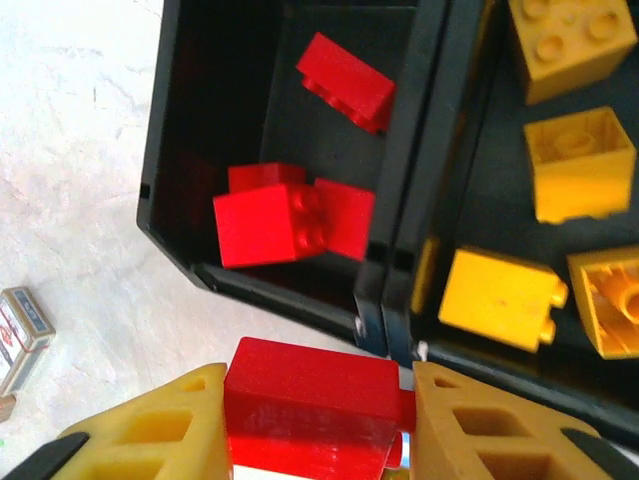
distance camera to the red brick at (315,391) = 84 millimeters
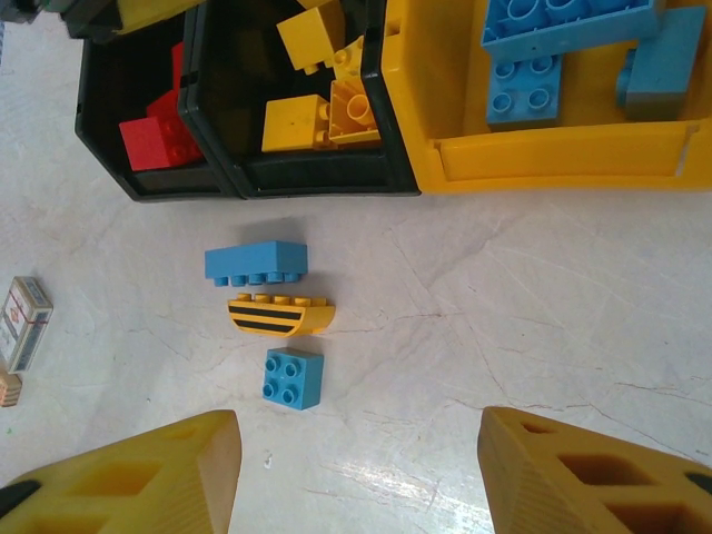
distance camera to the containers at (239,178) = 263 millimeters
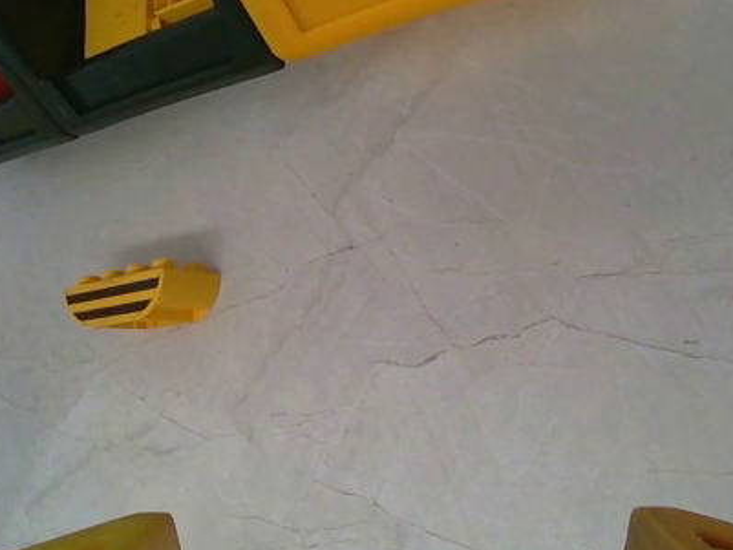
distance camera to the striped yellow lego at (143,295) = 289 millimeters
